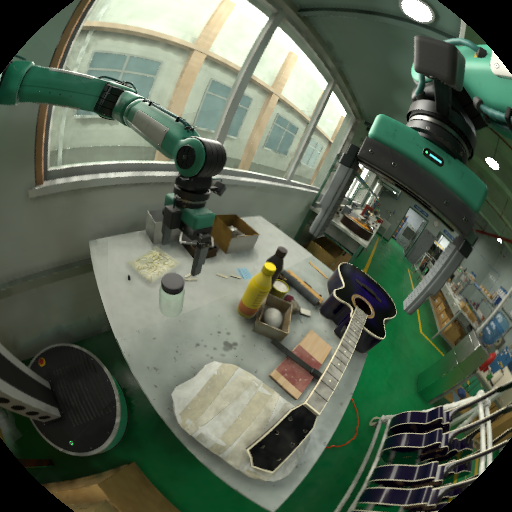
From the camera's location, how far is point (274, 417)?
290 millimetres

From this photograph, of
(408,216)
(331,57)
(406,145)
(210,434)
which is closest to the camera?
(406,145)

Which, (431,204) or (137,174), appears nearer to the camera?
(431,204)

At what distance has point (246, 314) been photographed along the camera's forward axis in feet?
1.815

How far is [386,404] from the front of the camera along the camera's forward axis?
111.1 centimetres

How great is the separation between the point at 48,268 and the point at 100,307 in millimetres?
425

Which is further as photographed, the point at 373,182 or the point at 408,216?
the point at 408,216

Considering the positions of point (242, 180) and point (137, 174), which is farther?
point (242, 180)

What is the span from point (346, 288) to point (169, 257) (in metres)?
0.714

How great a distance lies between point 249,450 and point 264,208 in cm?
142.0

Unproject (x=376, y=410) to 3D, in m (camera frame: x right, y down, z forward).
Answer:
(1.093, 1.401, 1.051)

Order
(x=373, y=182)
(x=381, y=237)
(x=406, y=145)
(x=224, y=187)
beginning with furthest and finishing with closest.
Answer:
(x=381, y=237), (x=373, y=182), (x=224, y=187), (x=406, y=145)

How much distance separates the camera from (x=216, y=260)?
2.430ft

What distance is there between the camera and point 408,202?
673.7 centimetres

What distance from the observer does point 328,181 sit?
6.777ft

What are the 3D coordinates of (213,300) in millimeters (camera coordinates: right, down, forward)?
(-134, 141, 576)

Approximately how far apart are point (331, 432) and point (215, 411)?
33.6 cm

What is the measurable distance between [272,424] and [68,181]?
3.013 feet

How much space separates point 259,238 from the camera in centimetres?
102.6

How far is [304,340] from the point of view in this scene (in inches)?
21.99

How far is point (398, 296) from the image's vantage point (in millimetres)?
3165

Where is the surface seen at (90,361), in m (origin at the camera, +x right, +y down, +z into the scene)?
(-0.796, 0.508, 0.557)

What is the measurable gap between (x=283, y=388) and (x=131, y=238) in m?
0.740
